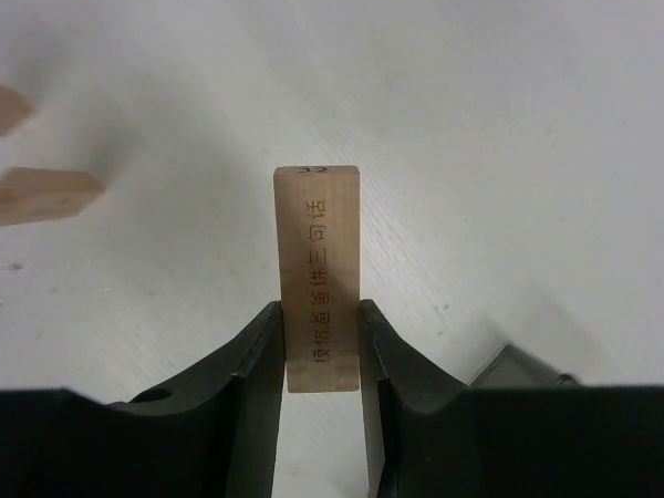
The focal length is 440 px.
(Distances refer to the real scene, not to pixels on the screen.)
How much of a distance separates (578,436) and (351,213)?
104 mm

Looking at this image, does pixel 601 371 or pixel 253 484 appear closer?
pixel 253 484

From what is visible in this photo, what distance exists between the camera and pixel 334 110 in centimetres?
27.1

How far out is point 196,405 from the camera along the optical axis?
6.4 cm

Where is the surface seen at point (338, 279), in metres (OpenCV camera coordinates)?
(0.002, 0.010, 0.138)

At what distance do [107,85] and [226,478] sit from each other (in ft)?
0.832

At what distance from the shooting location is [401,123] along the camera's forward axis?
0.911ft

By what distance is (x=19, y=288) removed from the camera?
262 millimetres

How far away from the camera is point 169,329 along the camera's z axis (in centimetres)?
27.8

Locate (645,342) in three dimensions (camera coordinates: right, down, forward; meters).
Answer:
(0.240, 0.072, 0.327)

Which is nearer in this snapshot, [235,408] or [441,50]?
[235,408]

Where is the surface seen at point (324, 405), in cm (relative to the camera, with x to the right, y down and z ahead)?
(-0.5, 10.8, 29.9)

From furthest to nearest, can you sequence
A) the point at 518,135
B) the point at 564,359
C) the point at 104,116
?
1. the point at 564,359
2. the point at 518,135
3. the point at 104,116

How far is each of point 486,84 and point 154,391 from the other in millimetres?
276

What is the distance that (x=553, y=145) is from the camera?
293 millimetres

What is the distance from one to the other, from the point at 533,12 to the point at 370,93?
11.9 cm

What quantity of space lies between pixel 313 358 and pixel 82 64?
222mm

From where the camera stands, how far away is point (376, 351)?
97 mm

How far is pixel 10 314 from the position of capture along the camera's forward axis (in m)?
0.264

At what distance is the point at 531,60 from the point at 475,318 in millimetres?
175

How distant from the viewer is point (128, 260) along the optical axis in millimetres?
268

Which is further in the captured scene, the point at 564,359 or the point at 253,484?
the point at 564,359

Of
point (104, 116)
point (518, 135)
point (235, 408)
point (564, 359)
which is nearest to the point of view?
point (235, 408)
